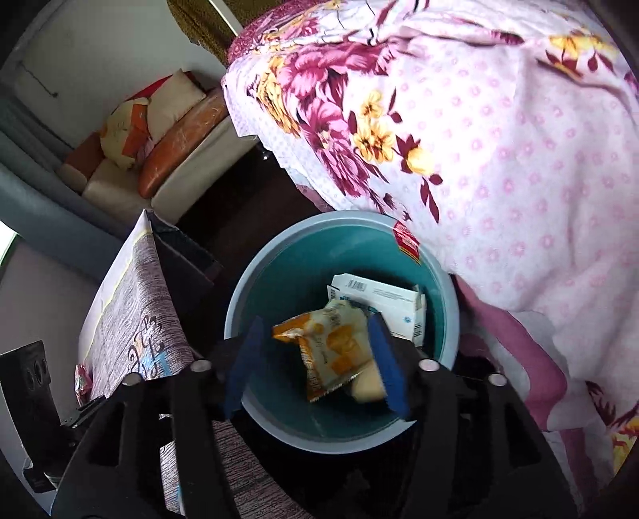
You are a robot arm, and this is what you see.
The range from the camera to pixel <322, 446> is 0.158 m.
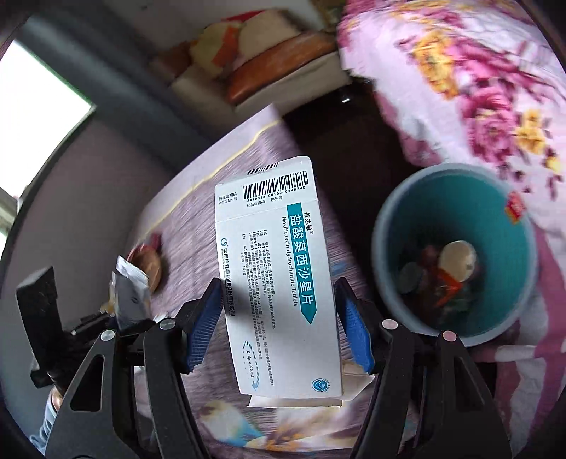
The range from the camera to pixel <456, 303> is 0.257 m.
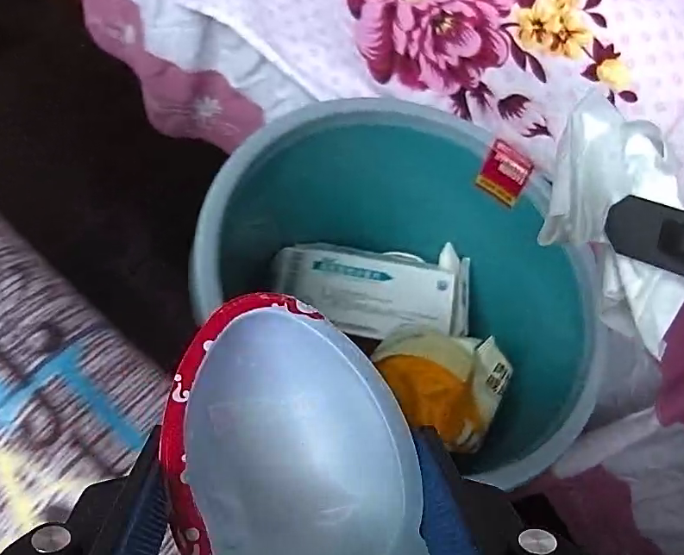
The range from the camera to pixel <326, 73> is 0.373 m.
